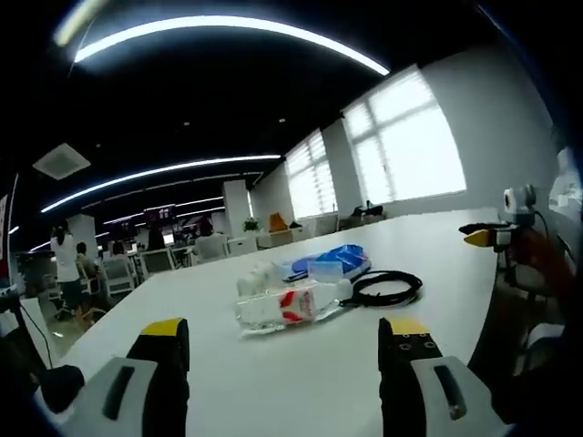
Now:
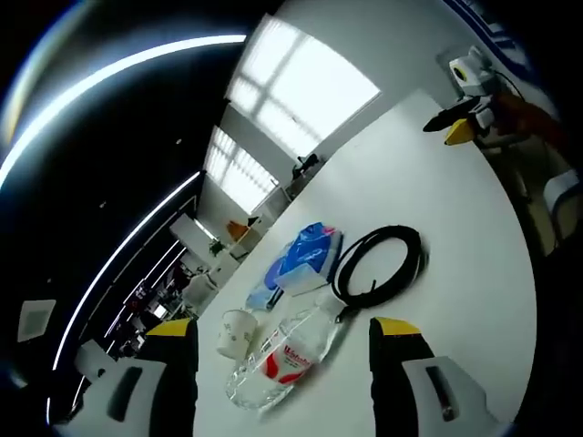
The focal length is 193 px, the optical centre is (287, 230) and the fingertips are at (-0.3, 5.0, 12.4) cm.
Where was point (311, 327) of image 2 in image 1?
[326, 294]
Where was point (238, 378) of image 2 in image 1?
[256, 296]
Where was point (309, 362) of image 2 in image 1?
[311, 314]
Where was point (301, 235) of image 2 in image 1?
[345, 247]
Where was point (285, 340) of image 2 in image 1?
[307, 288]
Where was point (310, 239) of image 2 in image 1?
[349, 252]
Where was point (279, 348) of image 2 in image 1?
[301, 290]
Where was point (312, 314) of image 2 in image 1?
[332, 285]
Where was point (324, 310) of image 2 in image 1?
[338, 289]
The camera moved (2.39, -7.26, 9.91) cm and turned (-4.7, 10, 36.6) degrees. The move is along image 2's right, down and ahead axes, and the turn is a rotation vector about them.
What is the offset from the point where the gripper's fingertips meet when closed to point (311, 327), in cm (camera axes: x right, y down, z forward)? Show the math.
Match in image 1: (326, 294)
Lens distortion: too large to triangulate
Depth ~ 19.2 cm
Right of the camera ~ 2.7 cm
Down from the camera ~ 10.6 cm
From the fingertips = (right, down, depth) - fingertips = (2.7, 10.6, 19.2) - (-0.3, 5.0, 12.4) = (3.0, 5.6, 6.8) cm
Between the fingers? no
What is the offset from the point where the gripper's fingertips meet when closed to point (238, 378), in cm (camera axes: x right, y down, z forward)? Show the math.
Match in image 1: (256, 296)
Lens distortion: too large to triangulate
Depth ~ 17.2 cm
Right of the camera ~ -5.8 cm
Down from the camera ~ 17.3 cm
From the fingertips = (right, down, depth) - fingertips = (-5.8, 17.3, 17.2) - (-0.3, 5.0, 12.4) = (-5.5, 12.3, 4.8) cm
Between the fingers? no
